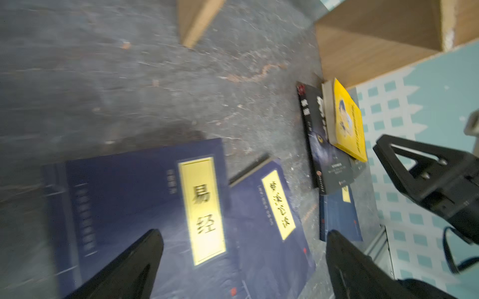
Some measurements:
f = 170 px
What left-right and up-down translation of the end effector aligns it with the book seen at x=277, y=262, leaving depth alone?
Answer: Right: 4.9 centimetres / down: 15.1 centimetres
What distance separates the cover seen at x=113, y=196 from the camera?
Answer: 13.1 centimetres
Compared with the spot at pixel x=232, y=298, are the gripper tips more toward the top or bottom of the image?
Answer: Top
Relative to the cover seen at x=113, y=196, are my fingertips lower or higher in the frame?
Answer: Lower
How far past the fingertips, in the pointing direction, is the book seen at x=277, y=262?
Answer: 7.6 centimetres
